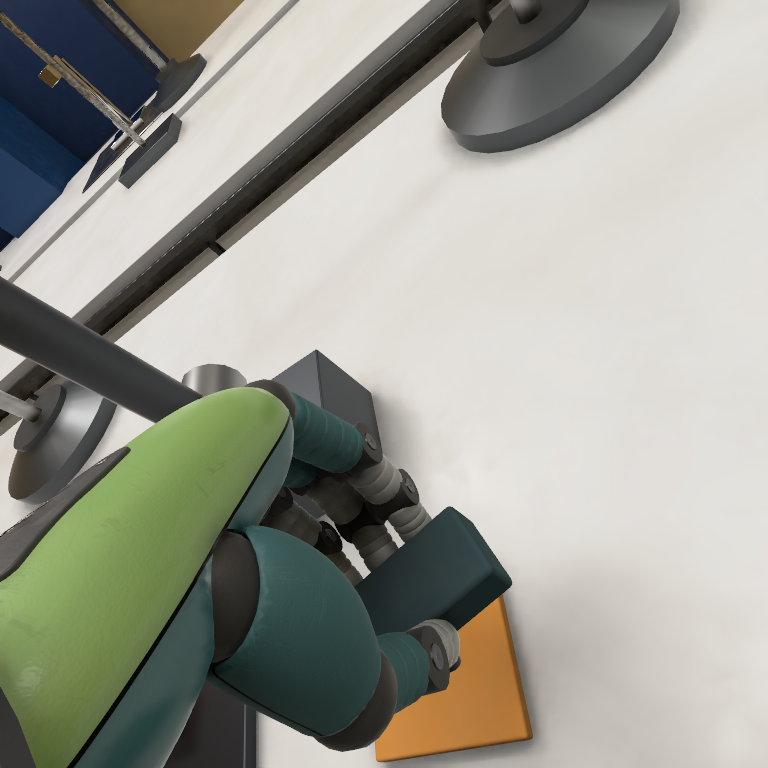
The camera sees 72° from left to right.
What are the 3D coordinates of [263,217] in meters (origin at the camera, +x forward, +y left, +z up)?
(1.253, 0.285, 0.393)

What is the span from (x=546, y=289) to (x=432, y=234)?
0.178 meters

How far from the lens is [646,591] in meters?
0.290

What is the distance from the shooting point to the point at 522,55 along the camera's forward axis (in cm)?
54.2

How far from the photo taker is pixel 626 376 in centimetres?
36.0

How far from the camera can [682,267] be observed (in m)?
0.376

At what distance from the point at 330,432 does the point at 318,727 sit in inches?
2.97

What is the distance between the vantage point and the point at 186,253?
133.1cm

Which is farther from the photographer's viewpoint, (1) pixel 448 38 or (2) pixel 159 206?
(2) pixel 159 206

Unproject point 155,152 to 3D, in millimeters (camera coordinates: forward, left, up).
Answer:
(1662, 716, 725)

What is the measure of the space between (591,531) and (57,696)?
31.3cm

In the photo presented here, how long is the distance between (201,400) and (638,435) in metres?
0.293

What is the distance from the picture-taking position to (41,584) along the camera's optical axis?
0.237ft

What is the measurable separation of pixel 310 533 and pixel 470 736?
19.1cm

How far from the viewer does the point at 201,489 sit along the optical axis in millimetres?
96

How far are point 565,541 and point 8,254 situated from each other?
296.4cm

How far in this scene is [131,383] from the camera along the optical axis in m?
0.364

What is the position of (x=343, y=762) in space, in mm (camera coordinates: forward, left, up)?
(343, 26, -244)

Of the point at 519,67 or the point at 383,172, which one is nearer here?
the point at 519,67

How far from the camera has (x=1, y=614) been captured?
6.9cm

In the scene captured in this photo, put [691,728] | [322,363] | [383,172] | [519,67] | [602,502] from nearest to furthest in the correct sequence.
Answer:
[691,728], [602,502], [322,363], [519,67], [383,172]

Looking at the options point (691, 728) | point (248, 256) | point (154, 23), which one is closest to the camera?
point (691, 728)

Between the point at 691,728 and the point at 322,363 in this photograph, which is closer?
the point at 691,728
